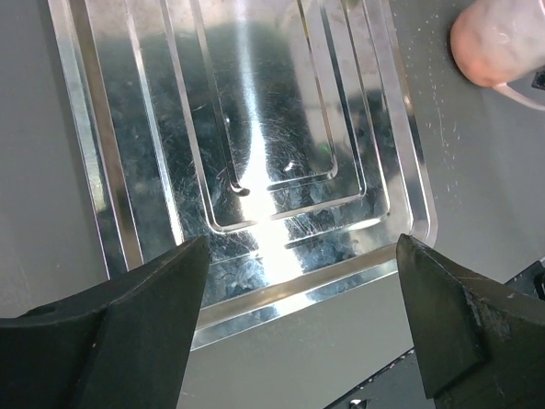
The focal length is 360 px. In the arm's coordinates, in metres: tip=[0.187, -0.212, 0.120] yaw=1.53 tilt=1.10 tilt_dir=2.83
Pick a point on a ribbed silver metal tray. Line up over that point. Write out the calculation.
Ribbed silver metal tray: at (276, 116)
Spot straight below the gripper: (230, 250)
Gap right in the image ≈ 0.031 m
Gap up in the image ≈ 0.099 m
Image right, in the arm's axes = (cos(yaw), sin(yaw)) = (cos(1.53), sin(1.53)) = (0.041, 0.999)
Image up, in the arm's axes = (-sin(yaw), cos(yaw)) = (-0.999, 0.041)
Move = gap right * image right + gap up * image up = 0.031 * (0.041, 0.999) + 0.099 * (-0.999, 0.041) = (-0.098, 0.035) m
New position = tip + move = (0.187, -0.212) + (-0.098, 0.035) = (0.089, -0.177) m
Distance to move = sqrt((-0.098)^2 + 0.035^2) = 0.104 m
Lined up before moving (within 0.02 m)? 0.104 >= 0.02, so no
